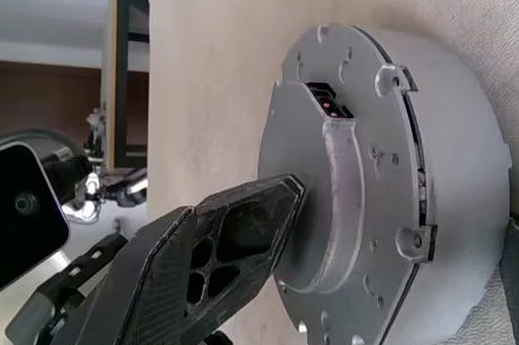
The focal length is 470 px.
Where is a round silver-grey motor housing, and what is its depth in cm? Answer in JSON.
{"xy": [382, 119], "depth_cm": 9.2}
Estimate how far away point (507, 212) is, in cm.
9.2
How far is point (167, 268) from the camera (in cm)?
8.0
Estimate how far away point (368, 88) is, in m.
0.097
